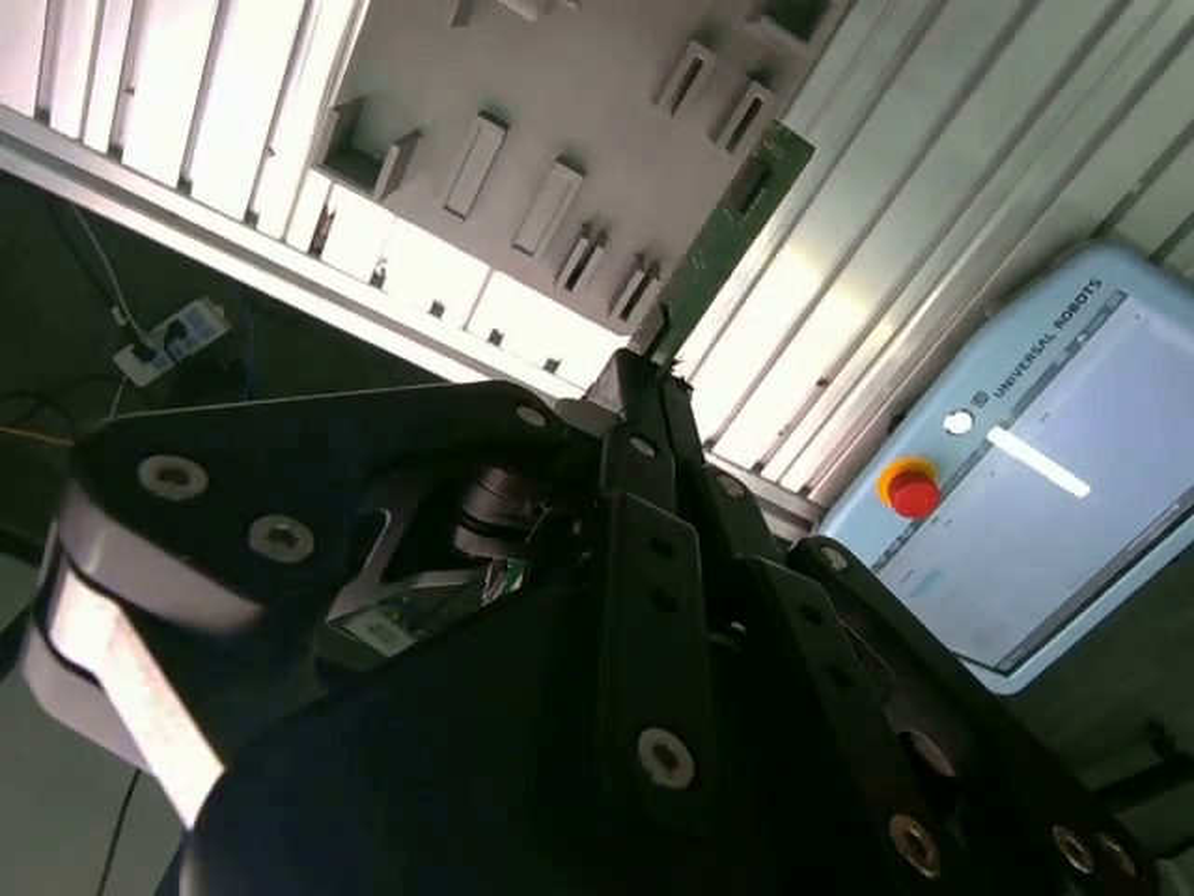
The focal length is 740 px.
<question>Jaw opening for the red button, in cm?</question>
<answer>3.0</answer>
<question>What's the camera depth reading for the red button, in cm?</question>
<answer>44.9</answer>
